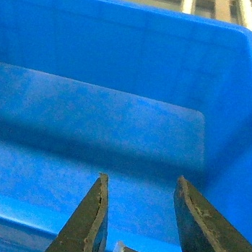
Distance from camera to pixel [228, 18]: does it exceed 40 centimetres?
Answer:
yes
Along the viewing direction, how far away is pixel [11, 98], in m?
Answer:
roughly 0.462 metres
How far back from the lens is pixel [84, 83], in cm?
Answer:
roughly 50.2 centimetres
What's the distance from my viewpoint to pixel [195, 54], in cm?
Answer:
roughly 41.8 centimetres
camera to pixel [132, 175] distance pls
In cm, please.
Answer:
roughly 40.3 centimetres
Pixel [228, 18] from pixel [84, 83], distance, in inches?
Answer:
roughly 17.5 inches
